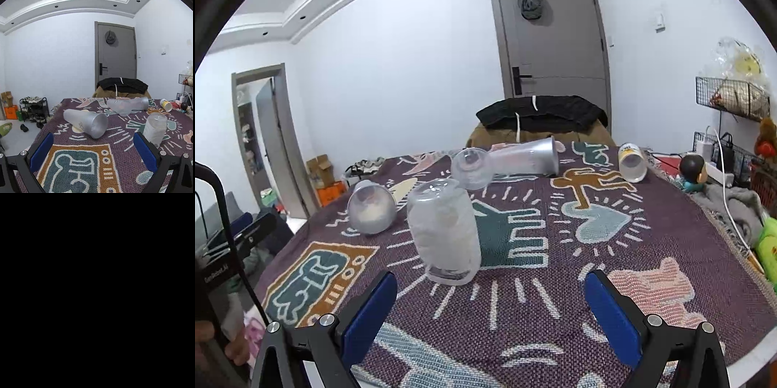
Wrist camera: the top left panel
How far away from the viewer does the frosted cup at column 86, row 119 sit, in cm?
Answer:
I'd say 28.6 centimetres.
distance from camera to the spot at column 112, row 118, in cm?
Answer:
About 43.6 centimetres.
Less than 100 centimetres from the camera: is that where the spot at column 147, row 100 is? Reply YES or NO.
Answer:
YES
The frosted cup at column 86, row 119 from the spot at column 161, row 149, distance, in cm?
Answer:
I get 26.3 centimetres.
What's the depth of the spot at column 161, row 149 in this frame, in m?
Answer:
0.211 metres.
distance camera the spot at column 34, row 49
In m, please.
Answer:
I'd estimate 1.513 metres.
